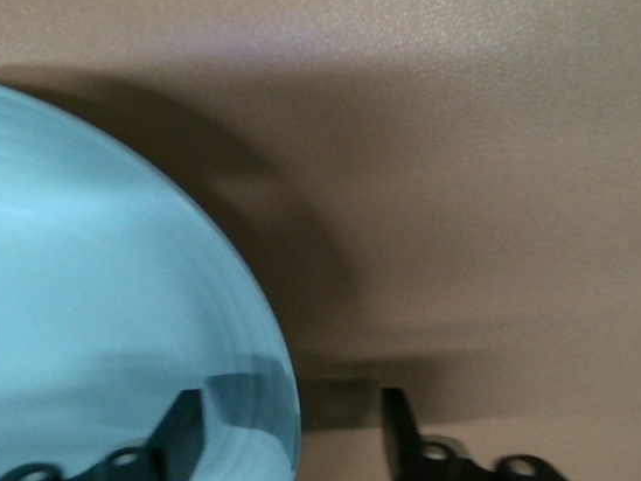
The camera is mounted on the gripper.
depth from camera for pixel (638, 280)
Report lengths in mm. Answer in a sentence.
Pixel (638, 280) appears at a camera distance of 137 mm.
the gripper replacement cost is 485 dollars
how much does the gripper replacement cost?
485 dollars
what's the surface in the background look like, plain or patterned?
plain, with a slight grainy sheen
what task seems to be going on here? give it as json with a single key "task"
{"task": "gripping the plate by its rim"}
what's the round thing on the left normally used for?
it looks like a plate, which is normally used for serving or eating food.
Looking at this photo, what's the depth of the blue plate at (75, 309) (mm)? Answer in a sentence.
Measured from the camera, the blue plate at (75, 309) is 149 mm away.
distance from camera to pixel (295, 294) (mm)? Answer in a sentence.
From where the picture was taken, pixel (295, 294) is about 145 mm away.
